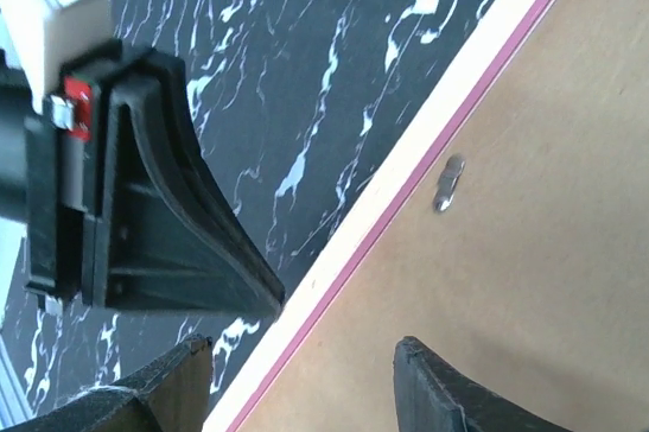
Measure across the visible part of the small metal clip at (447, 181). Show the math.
True span ≈ 2.4 cm
Endpoints: (437, 210), (457, 155)
Span in pixels = √((457 − 437)² + (210 − 155)²) = 59 px
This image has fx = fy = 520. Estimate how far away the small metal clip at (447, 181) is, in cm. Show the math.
Depth = focal length × true span ÷ span in pixels = 520 × 2.4 ÷ 59 = 21.2 cm
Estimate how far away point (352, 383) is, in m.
0.234
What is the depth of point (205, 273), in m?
0.229
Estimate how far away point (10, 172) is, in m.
0.185
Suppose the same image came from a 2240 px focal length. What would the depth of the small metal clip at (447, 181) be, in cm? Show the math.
Depth = focal length × true span ÷ span in pixels = 2240 × 2.4 ÷ 59 = 91.1 cm
